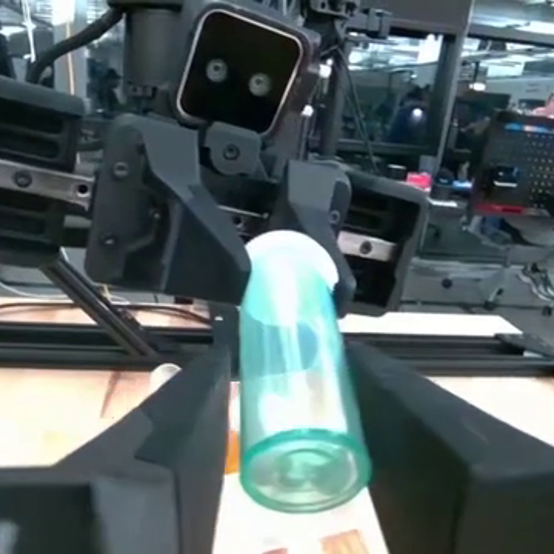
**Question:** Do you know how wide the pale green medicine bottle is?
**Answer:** Approximately 0.8 inches.

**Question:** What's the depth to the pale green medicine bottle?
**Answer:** Estimated at 3.3 inches.

